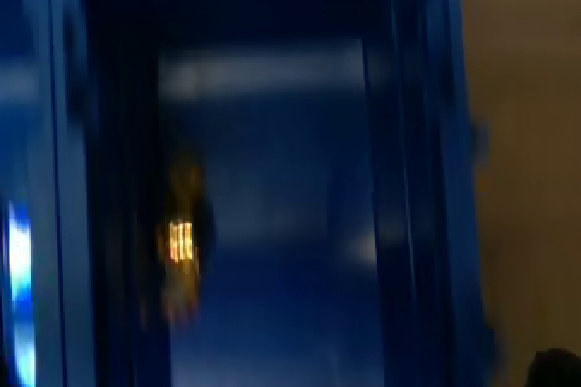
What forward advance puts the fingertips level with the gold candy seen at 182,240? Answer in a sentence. Ignoring sideways offset, the gold candy seen at 182,240 is ahead of the fingertips along the gripper's axis by 3.5 inches.
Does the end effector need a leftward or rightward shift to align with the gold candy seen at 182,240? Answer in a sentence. In the photo, the gold candy seen at 182,240 is found to the left of the gripper.
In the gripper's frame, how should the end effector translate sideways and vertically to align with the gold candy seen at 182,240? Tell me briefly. Move the gripper 1.3 inches left and 1.6 inches down.
